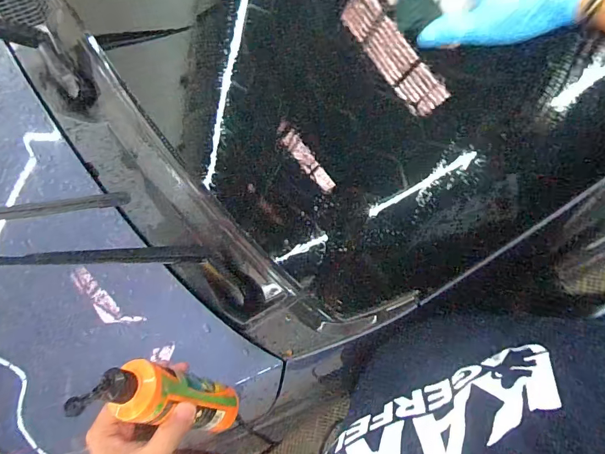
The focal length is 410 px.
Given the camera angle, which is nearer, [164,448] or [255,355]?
[164,448]

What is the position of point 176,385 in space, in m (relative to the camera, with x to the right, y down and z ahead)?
(-0.116, 0.146, 0.380)

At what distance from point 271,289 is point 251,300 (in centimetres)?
3.9

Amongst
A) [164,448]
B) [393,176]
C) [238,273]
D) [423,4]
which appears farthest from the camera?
[238,273]

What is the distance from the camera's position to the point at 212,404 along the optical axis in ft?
1.364

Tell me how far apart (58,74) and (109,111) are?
0.340 ft

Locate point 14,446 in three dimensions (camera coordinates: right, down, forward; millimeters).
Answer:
(-623, 474, 887)

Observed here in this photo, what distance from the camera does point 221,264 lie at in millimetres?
645

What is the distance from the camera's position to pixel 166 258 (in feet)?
2.098

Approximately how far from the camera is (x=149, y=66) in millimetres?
1431

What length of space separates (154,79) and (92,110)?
88.2 cm

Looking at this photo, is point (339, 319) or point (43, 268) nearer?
point (339, 319)

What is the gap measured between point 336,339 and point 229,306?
0.173 meters

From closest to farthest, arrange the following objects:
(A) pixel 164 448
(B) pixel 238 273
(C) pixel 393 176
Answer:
(A) pixel 164 448 → (C) pixel 393 176 → (B) pixel 238 273

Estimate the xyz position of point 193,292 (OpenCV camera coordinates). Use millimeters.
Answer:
(-169, 102, 636)

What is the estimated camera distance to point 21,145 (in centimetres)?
81.8

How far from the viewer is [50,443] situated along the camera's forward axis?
2.841 feet

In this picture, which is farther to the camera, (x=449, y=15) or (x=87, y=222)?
(x=87, y=222)

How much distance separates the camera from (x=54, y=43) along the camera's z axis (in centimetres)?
67.0

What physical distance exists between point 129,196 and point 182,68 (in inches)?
46.19

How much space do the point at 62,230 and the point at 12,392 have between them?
519mm

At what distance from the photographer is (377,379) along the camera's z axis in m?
0.624

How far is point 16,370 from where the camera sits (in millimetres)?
862
